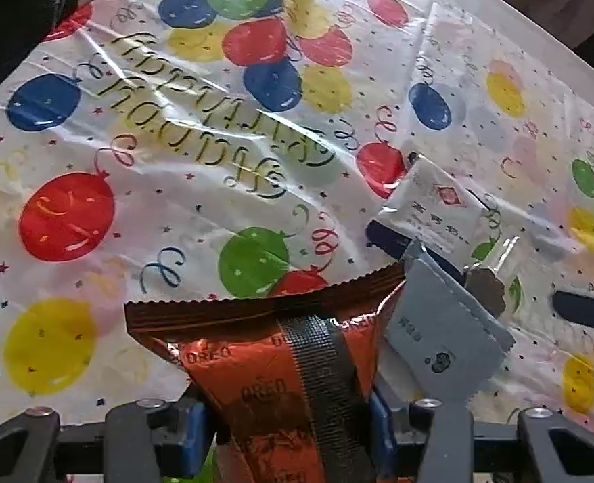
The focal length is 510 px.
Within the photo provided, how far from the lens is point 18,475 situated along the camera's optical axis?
65 mm

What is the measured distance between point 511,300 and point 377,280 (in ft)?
0.66

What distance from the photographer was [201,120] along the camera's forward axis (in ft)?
0.93

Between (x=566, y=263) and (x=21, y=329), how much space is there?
14.27 inches

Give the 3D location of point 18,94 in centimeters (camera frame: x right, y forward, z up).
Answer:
(-15.6, 24.6, 8.4)

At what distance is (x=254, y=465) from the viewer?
0.384ft

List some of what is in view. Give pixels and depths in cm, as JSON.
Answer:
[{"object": "balloon-print tablecloth", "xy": [92, 126], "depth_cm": 25.5}, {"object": "grey-blue packet", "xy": [444, 343], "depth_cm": 25.3}, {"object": "orange-brown Oreo packet", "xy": [295, 376], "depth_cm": 12.3}, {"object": "white sachet", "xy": [437, 214], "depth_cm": 29.6}]

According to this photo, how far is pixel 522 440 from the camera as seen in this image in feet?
0.28

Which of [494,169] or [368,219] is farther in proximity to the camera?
[494,169]

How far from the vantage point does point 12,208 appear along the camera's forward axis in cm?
21.9

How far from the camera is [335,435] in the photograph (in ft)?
0.39

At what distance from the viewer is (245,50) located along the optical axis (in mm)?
317

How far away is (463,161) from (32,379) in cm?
30.7

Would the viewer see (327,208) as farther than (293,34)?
No

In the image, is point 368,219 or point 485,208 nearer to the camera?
point 368,219

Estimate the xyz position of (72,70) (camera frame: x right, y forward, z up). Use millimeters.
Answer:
(-131, 265, 102)

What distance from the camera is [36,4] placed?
0.48 m

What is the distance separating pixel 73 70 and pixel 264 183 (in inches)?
5.25
